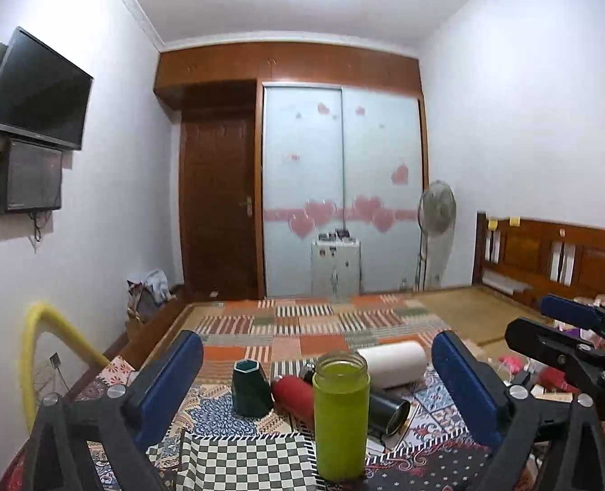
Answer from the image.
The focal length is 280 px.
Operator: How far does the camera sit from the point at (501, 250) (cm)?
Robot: ~141.9 centimetres
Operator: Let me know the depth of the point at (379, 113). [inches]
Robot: ~88.1 inches
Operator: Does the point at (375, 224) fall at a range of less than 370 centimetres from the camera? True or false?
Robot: true
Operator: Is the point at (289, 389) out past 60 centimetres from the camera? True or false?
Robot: false
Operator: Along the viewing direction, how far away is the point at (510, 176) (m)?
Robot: ~1.300 metres
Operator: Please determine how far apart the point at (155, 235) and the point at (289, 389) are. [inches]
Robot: ~95.5 inches
